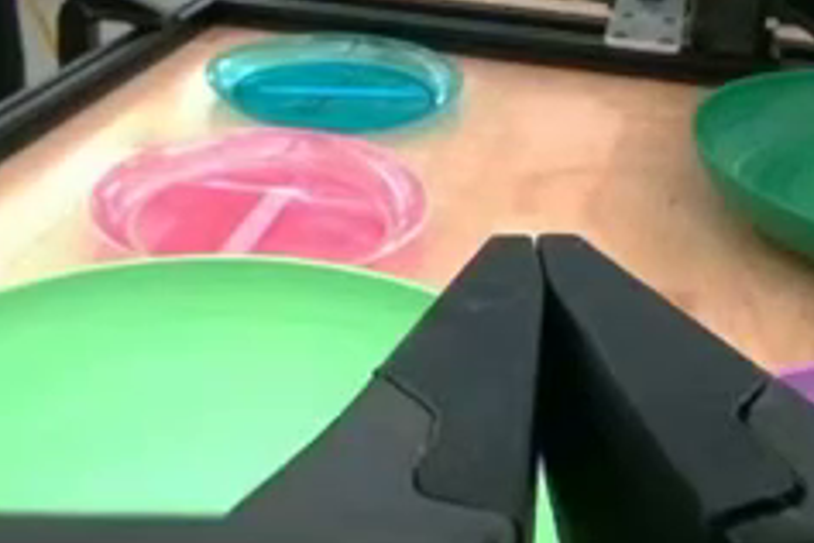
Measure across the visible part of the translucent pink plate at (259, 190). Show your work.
Real span: about 15.6 cm
Opposite edges: (98, 186), (424, 202)
Apparent span = sqrt((424 - 98)^2 + (202 - 186)^2) = 326 px
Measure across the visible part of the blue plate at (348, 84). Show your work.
Real span: about 14.8 cm
Opposite edges: (211, 84), (458, 84)
Apparent span = 458 - 211 = 247 px
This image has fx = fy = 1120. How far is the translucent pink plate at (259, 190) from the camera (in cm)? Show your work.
Distance from the camera = focal length * real span / apparent span = 1120 * 15.6 / 326 = 53.6 cm
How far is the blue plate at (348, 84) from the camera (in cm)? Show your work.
Distance from the camera = focal length * real span / apparent span = 1120 * 14.8 / 247 = 67.1 cm
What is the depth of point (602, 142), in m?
0.628
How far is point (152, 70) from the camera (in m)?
0.702
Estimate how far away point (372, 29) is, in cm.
77.9
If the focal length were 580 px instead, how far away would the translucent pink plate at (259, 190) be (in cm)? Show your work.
Distance from the camera = focal length * real span / apparent span = 580 * 15.6 / 326 = 27.8 cm
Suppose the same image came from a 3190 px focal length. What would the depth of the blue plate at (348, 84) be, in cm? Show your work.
Distance from the camera = focal length * real span / apparent span = 3190 * 14.8 / 247 = 191.1 cm
